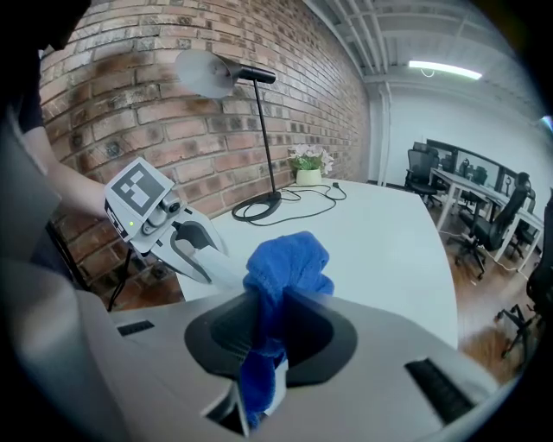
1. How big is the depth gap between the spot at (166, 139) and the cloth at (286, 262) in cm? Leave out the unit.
13.8
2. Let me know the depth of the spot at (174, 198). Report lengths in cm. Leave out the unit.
15.6
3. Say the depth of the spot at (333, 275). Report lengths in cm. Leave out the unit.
18.4
